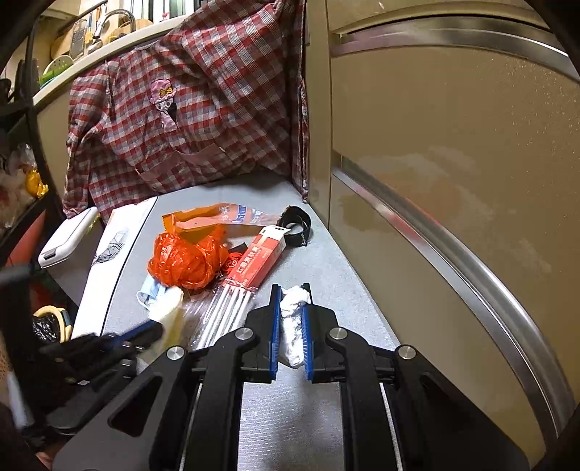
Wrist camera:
- If I'm looking through this camera, how far away is the point at (352, 232)? No need to be exact.
- 301 millimeters
- Depth to the point at (183, 262), please. No need to be exact.
- 241 millimeters
- Guess how far the point at (217, 238) is from the lens. No need to be exact.
- 315 millimeters
- What depth does the camera see the point at (463, 349) at? No need to be exact.
- 127 millimeters
- how far is it the point at (352, 232) to the point at (161, 328)
No need to be exact.
- 262 millimeters
- depth of the point at (282, 412)
No need to be exact.
- 166 millimeters
- What distance separates the point at (407, 157) from the camera? No need to be exact.
- 167 millimeters
- What depth does the camera see the point at (161, 328) at? No need to be exact.
- 175 millimeters
